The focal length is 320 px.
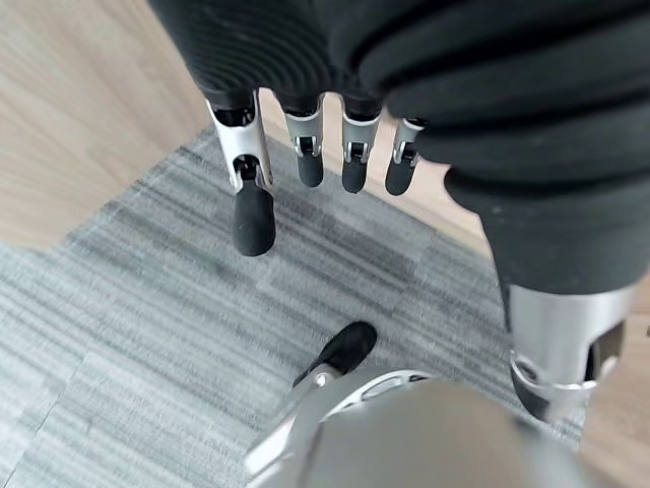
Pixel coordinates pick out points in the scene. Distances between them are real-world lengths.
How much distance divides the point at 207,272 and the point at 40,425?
15.44 inches

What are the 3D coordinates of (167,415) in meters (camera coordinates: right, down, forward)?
(-0.295, 0.275, 0.569)

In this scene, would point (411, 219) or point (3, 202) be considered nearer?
point (3, 202)

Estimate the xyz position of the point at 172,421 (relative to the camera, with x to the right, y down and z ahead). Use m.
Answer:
(-0.286, 0.285, 0.567)

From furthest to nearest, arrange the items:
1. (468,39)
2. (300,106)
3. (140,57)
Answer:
(140,57)
(300,106)
(468,39)

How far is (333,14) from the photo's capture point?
53 mm

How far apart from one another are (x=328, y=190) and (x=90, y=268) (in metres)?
0.475

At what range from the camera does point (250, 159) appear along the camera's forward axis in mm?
122

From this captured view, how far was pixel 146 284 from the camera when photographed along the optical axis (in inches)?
23.60

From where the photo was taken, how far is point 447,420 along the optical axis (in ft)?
0.542

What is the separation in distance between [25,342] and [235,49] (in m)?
0.763

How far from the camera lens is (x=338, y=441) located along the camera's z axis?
17.2 centimetres

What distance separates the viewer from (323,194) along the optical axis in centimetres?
63.4

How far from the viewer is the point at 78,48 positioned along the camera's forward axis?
0.351 m

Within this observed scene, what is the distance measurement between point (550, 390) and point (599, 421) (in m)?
0.652

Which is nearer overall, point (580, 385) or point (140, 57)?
point (580, 385)

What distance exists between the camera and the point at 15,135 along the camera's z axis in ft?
1.222

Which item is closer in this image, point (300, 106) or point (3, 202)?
point (300, 106)

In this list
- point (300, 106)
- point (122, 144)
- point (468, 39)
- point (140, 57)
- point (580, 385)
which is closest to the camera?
point (468, 39)

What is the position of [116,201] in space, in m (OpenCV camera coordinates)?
(-0.419, -0.116, 0.617)

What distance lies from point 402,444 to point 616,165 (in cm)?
15.0

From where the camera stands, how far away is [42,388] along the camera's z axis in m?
0.567

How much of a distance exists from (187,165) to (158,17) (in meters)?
0.636
